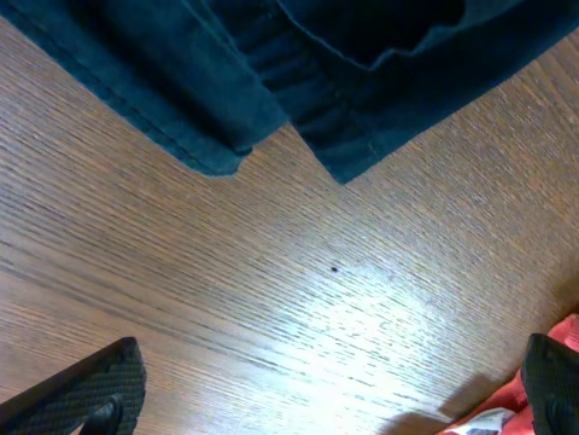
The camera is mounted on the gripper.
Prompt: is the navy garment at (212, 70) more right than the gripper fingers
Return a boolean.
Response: false

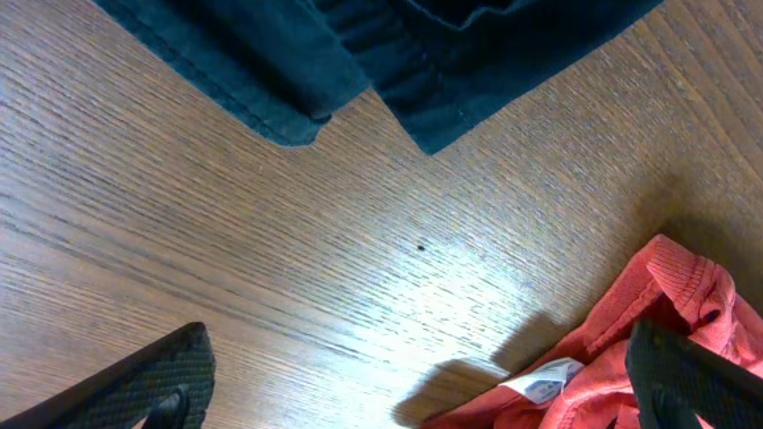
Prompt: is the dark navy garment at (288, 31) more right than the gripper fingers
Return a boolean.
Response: false

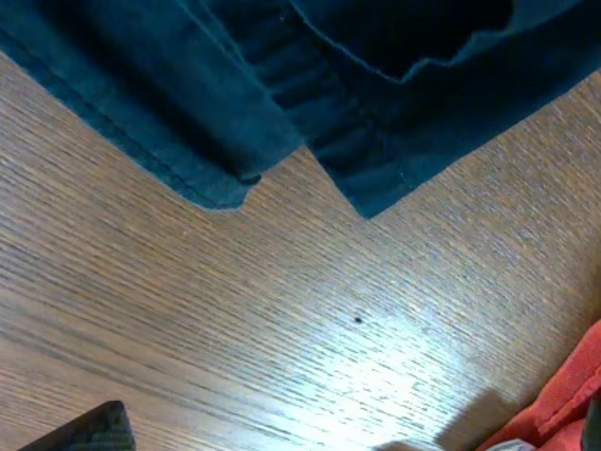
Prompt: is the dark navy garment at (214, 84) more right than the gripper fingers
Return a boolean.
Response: false

